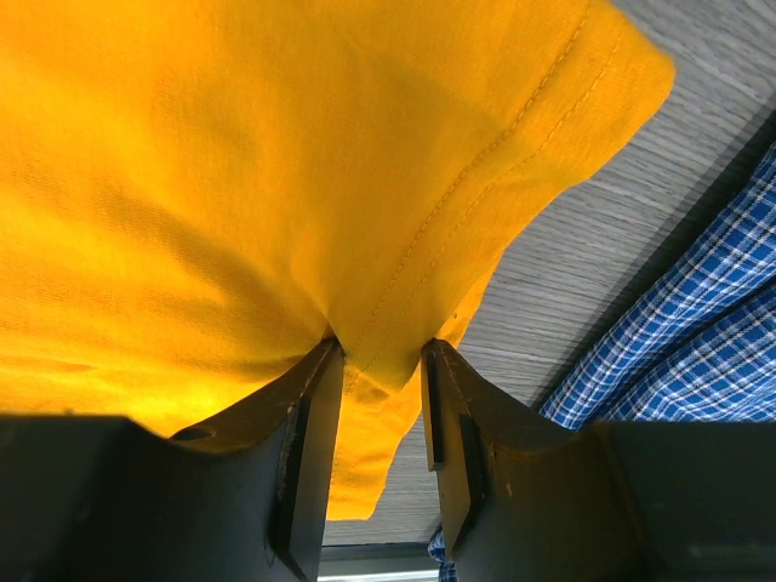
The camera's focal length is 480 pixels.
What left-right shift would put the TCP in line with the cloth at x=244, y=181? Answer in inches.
1.2 inches left
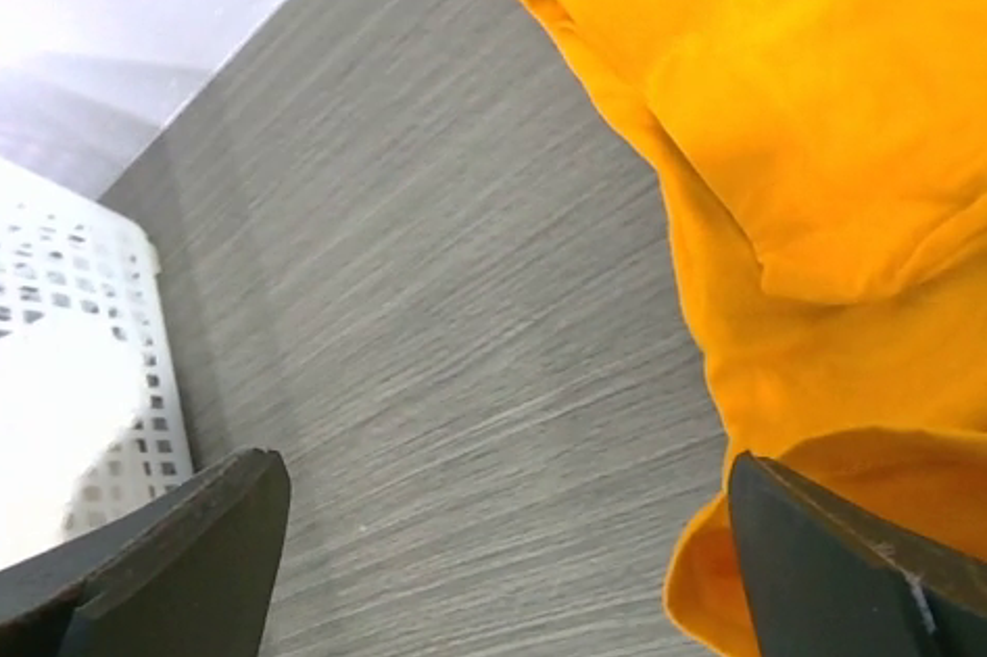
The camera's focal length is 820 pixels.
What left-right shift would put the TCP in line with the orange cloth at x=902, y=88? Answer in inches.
3.5 inches right
